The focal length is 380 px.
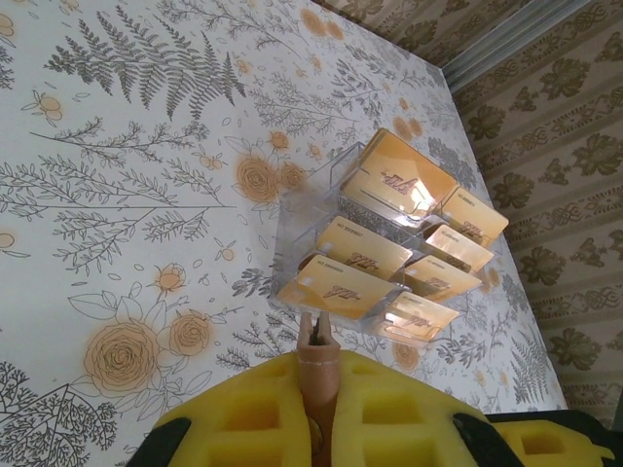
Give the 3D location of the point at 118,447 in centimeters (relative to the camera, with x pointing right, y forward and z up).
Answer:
(-10.6, 20.2, -11.5)

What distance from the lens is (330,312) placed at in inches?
12.64

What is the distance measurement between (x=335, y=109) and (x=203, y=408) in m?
0.418

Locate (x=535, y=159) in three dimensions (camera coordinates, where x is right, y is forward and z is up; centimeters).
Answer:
(38.3, 65.1, 13.0)

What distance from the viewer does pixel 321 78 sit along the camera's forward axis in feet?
1.465

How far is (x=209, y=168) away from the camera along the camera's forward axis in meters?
0.301

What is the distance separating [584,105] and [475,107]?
181 millimetres

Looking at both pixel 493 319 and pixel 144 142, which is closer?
pixel 144 142

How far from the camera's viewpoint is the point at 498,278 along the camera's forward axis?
1.865 ft

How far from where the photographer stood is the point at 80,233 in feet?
0.740

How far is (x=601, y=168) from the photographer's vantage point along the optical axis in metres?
0.584

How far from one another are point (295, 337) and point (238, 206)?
114mm

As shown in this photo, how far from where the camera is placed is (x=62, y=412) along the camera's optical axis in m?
0.193

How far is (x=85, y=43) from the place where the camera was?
26.9 cm

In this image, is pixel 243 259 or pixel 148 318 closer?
pixel 148 318

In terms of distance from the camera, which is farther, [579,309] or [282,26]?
[579,309]

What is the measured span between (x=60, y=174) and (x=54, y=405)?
0.131 meters

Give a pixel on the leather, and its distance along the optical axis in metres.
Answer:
(318, 336), 0.084 metres
